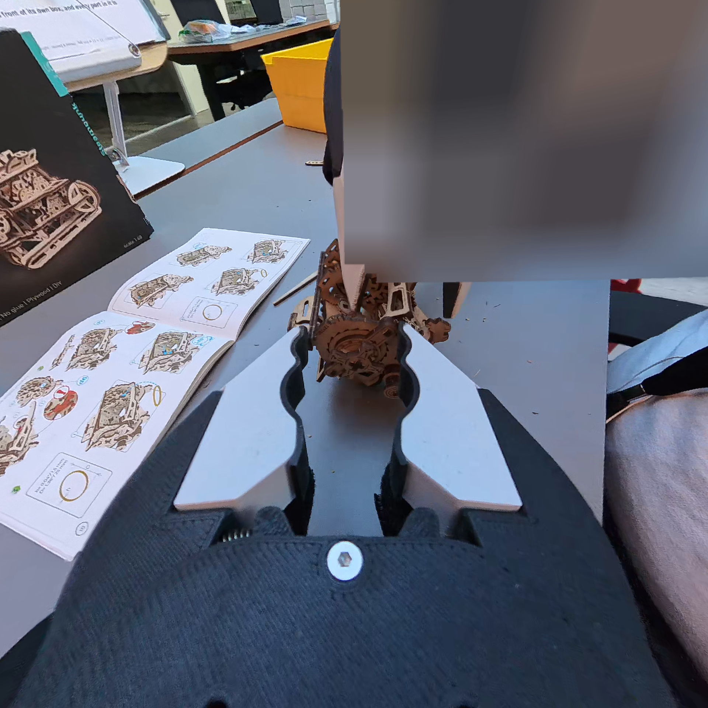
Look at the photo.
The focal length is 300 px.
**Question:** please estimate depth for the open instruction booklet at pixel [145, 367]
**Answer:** About 218mm.

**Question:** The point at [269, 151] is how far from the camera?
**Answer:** About 514mm.

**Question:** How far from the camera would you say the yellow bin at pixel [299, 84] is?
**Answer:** About 512mm.

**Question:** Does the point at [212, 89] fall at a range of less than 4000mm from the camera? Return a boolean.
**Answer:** True

